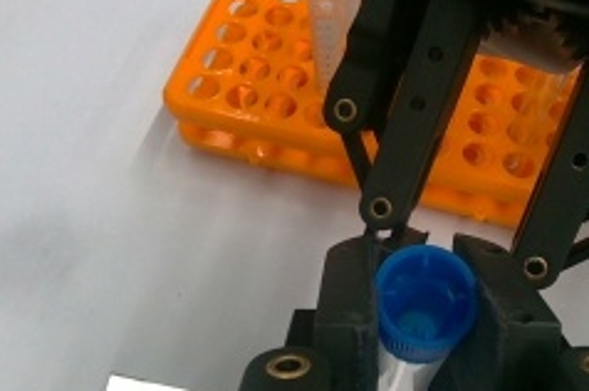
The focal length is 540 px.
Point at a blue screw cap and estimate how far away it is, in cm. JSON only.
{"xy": [424, 278], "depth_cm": 8.9}
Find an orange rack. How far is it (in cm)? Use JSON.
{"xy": [241, 92], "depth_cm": 30.4}
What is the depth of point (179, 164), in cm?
33.1
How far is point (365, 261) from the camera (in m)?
0.096
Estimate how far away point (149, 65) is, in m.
0.363
